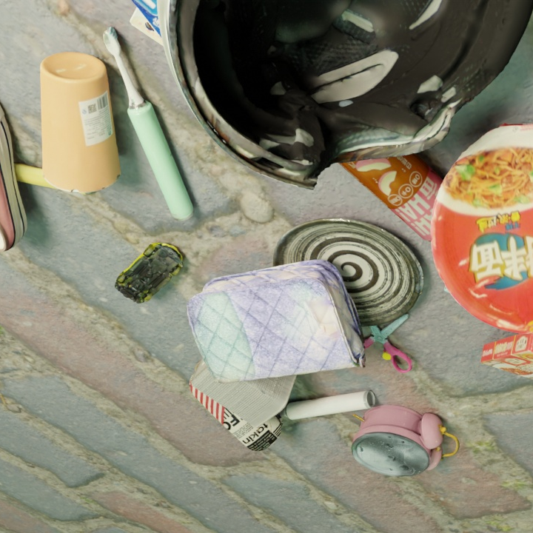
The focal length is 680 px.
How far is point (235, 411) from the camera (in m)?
0.97
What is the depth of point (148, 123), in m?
0.69
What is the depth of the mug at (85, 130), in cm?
68.1
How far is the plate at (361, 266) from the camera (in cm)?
80.0
